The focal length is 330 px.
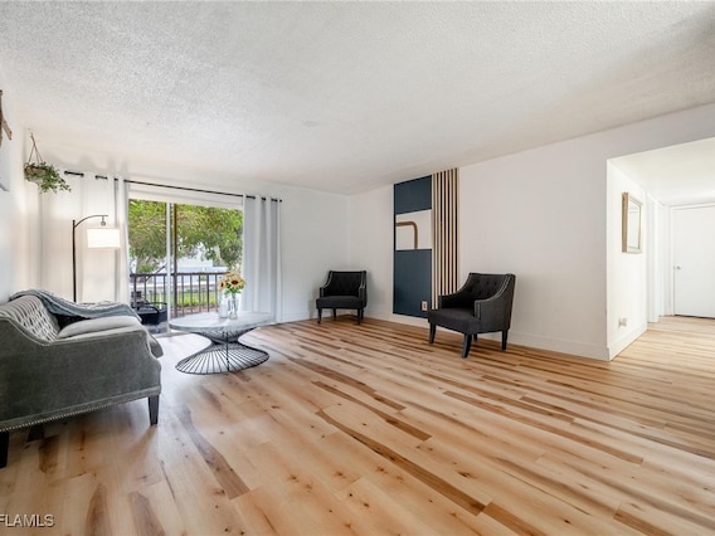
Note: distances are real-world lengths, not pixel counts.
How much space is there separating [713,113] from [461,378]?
122 inches

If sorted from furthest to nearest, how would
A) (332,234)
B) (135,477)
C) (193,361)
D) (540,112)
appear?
(332,234), (193,361), (540,112), (135,477)

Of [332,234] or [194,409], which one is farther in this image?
[332,234]

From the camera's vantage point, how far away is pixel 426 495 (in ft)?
4.67

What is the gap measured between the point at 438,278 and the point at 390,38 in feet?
11.2

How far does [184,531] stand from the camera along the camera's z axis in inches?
49.7

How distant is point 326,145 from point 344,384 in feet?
8.36

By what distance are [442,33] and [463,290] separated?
2903 mm

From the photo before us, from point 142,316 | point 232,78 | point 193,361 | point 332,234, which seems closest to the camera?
point 232,78

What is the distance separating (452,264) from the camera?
462 centimetres

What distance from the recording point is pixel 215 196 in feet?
16.4

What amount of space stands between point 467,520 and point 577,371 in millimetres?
2302

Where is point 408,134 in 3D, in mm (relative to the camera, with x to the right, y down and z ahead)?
(532, -1377, 3360)

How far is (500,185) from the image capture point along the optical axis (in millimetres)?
4089

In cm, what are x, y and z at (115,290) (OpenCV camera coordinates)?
(-289, 26, 407)

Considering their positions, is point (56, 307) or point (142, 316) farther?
point (142, 316)

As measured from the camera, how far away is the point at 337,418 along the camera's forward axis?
2154 mm

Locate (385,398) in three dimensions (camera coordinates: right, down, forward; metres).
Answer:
(0.22, 0.97, 2.44)

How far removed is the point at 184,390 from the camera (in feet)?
8.80

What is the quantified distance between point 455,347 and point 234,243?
3697 mm

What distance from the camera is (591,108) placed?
2751 mm

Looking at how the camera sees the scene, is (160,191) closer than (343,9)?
No

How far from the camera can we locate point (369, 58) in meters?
2.11
